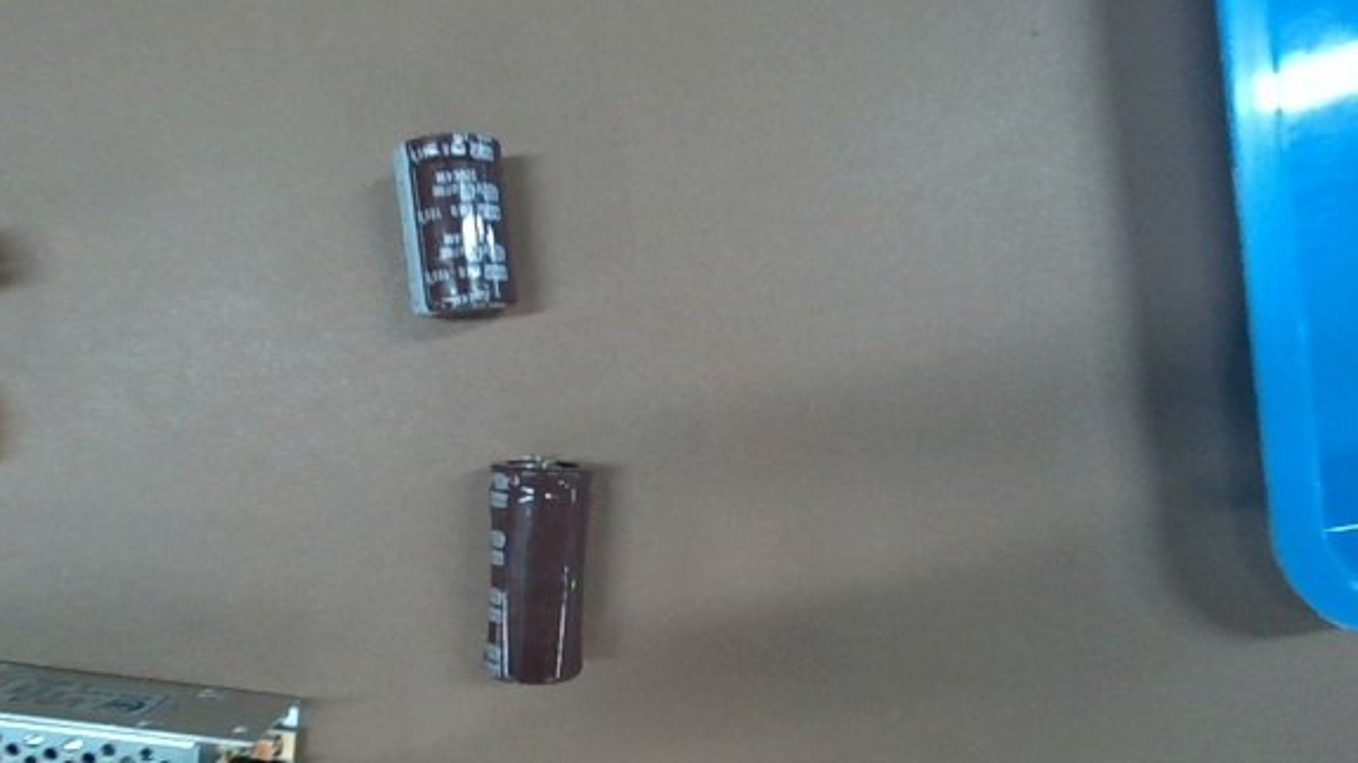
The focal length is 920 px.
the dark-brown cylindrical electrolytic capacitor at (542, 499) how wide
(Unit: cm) Probably around 2.5 cm.
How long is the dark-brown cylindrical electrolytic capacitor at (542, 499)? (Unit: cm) I'd say 6.4 cm.
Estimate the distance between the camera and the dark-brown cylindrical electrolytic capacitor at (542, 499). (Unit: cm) 25.4 cm.
